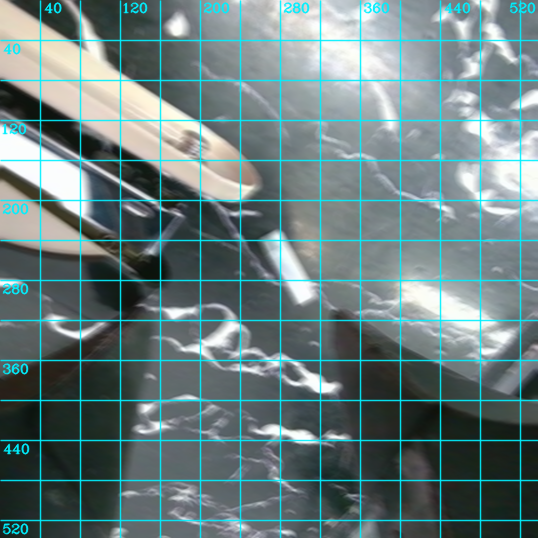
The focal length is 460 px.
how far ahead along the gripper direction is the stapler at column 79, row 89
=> Roughly 0.022 m
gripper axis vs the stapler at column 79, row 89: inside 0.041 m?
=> No
